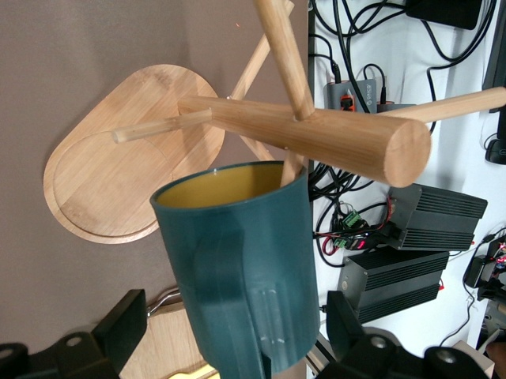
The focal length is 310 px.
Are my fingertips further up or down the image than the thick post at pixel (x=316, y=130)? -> Down.
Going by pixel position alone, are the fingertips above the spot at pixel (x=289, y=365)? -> Yes.
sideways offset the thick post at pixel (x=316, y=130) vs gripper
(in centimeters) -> Right: 3.6 cm.
